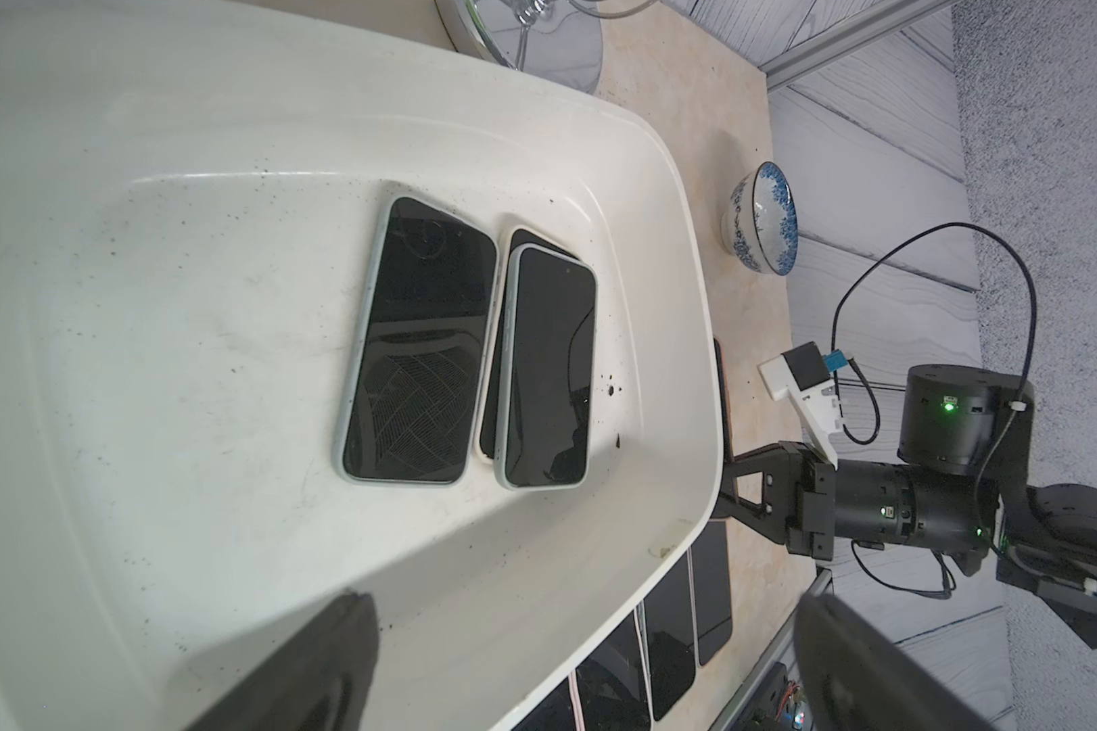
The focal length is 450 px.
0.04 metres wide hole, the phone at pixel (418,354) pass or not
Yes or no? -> No.
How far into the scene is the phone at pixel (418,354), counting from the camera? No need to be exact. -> Somewhere near 10 inches.
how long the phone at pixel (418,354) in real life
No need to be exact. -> Best guess, 6 inches.
